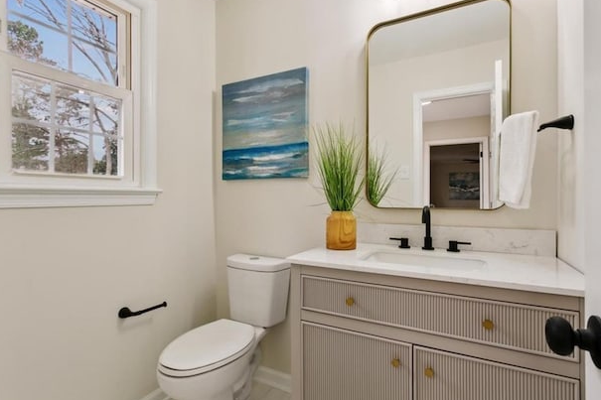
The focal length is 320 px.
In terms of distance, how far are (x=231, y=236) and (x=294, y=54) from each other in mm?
1265

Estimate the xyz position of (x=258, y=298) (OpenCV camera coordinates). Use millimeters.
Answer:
(-238, 563, 1832)

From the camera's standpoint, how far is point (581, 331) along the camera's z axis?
1.61ft

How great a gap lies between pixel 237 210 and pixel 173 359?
1023 millimetres

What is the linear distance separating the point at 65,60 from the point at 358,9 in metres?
1.53

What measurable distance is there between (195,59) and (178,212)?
3.39 feet

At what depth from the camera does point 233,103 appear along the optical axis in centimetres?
221

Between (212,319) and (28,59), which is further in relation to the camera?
(212,319)

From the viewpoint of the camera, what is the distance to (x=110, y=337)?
5.41 feet

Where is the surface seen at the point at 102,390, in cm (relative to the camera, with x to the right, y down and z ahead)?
(-99, 95, 161)

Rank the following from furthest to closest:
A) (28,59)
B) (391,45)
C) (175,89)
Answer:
(175,89) → (391,45) → (28,59)

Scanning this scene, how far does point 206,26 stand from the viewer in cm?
226

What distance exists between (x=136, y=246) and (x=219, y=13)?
67.1 inches

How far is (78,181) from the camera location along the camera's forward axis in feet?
5.17

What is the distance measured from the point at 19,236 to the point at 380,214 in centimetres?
166

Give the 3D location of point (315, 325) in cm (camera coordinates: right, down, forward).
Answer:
(6, 54, 138)

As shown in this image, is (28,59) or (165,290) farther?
(165,290)

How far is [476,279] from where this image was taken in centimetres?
105

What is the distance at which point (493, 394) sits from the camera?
1036mm

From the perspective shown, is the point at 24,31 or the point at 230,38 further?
the point at 230,38

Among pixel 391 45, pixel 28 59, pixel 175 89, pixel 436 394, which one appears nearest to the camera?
pixel 436 394

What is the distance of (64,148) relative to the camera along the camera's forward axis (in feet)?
5.07

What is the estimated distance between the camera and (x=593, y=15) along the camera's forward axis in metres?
0.48
